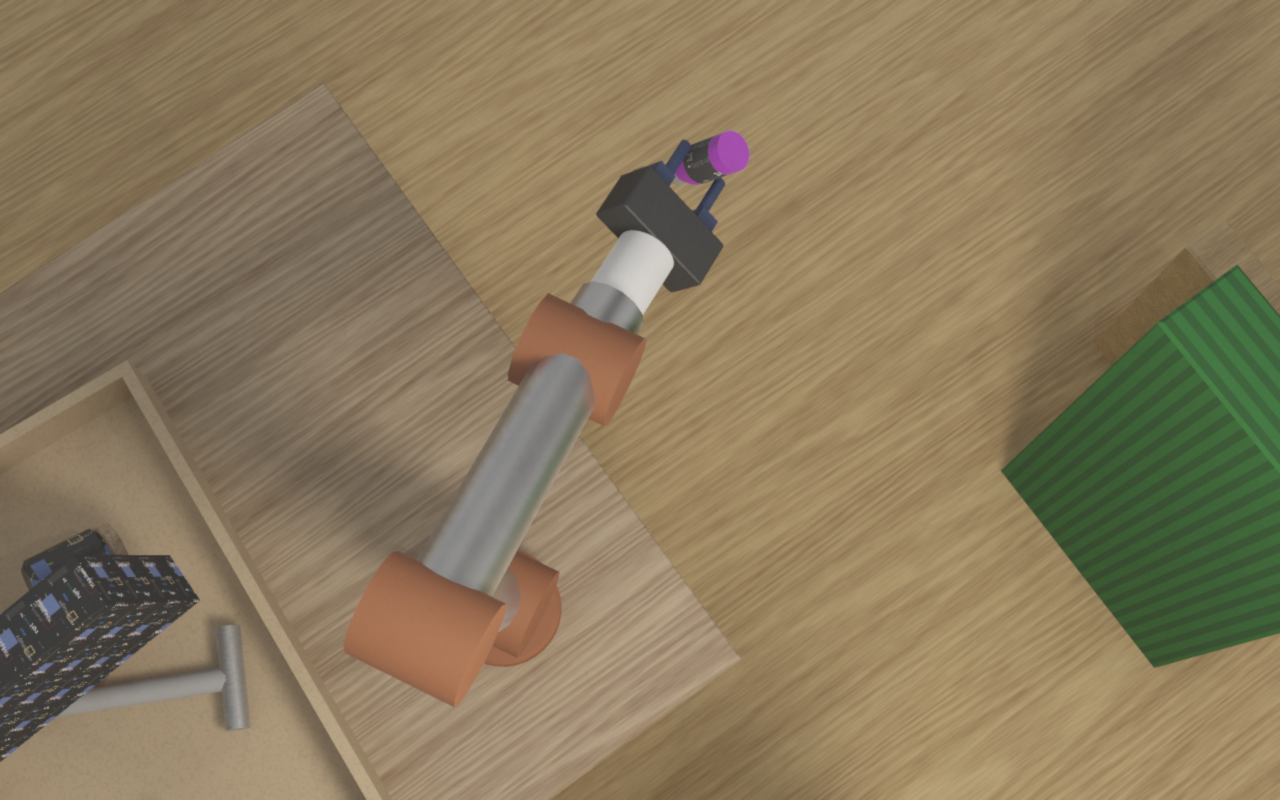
Along the viewing direction, how far away is the bottle located at (x=713, y=159)?
=> 5.9 feet
How far off is the hammer located at (x=184, y=685) from whoever took this picture?
=> 6.1 feet
depth of the point at (x=321, y=741)
=> 6.2 feet
How far into the scene is the point at (x=742, y=553), counting from the camera?
=> 8.3 feet
